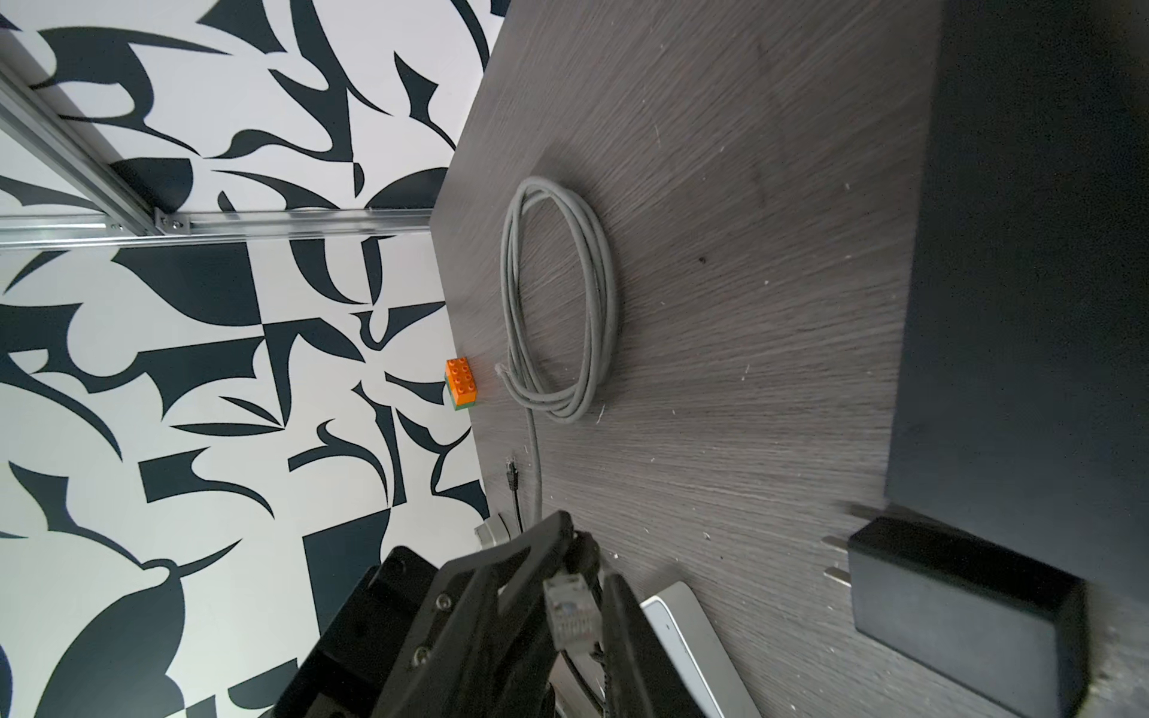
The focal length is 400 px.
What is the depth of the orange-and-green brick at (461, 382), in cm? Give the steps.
True span ≈ 7.7 cm
Edge pixels: (453, 358), (469, 406)
Span in pixels = √((469 − 453)² + (406 − 358)²) = 51 px
Distance from the camera = focal length × true span / span in pixels = 400 × 7.7 / 51 = 60.4 cm
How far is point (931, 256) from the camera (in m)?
0.112
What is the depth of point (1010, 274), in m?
0.099
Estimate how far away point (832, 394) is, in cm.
16.5
